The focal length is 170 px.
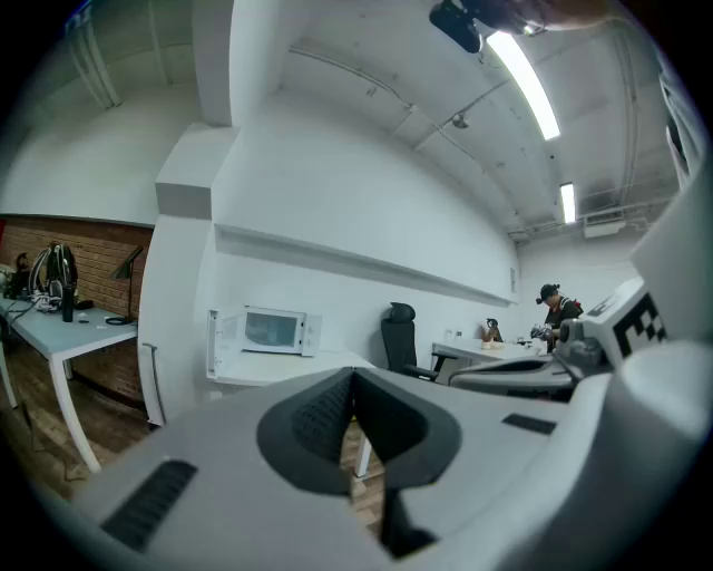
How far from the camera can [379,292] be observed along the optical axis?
4.911ft

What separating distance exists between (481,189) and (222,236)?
3433 millimetres

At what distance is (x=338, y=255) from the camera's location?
1.34 m

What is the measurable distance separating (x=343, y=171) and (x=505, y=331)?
4.35m

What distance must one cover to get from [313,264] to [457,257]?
5.585 feet

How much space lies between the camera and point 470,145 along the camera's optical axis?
147.6cm

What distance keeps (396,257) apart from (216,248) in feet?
4.48

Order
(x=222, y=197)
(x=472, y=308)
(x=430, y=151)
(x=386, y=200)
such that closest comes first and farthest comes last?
(x=222, y=197) → (x=386, y=200) → (x=430, y=151) → (x=472, y=308)

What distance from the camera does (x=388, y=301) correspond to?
1535mm

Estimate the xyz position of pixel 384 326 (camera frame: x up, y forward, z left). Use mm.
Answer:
(-326, 1301, -223)

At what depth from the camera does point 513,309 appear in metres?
3.31

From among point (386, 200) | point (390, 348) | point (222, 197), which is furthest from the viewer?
point (386, 200)

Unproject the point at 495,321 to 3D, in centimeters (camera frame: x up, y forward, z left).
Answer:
(-58.5, 221.1, -221.3)

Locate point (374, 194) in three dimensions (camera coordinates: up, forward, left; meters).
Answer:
(0.803, 1.377, -0.160)

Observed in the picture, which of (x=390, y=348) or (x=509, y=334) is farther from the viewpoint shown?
(x=509, y=334)

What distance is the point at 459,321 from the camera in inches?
81.19

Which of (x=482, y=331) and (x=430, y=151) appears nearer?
(x=430, y=151)

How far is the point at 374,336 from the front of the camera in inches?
57.12

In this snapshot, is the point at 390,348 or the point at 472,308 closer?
the point at 390,348

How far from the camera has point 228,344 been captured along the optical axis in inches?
22.48

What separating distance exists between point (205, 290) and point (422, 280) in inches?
75.14

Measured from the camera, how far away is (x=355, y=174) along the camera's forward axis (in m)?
1.30

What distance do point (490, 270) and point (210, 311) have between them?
3.35m
